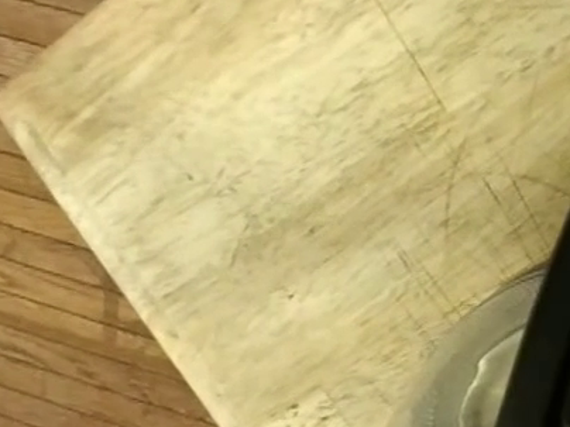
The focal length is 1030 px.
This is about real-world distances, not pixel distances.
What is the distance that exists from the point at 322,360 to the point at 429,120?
4.43 inches

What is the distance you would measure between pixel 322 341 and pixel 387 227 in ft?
0.20

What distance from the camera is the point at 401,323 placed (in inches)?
16.01

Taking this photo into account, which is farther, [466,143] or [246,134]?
[246,134]

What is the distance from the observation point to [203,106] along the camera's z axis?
0.42 metres

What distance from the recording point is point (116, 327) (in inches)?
65.59

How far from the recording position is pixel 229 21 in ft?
1.33

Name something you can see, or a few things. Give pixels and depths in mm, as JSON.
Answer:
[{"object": "counter", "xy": [215, 155], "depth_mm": 423}]

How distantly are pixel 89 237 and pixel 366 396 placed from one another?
0.450 feet

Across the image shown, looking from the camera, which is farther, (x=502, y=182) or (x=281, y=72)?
(x=281, y=72)

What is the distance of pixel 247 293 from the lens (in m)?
0.43

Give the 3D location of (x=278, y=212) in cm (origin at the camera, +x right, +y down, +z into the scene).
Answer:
(-0.2, 0.0, 41.8)

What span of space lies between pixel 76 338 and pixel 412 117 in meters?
1.40

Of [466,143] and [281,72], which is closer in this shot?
[466,143]

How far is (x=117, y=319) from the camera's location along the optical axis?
166.2cm

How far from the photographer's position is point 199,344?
45.3cm

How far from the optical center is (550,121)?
0.36 meters

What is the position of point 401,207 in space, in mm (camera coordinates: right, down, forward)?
(44, -2, 393)
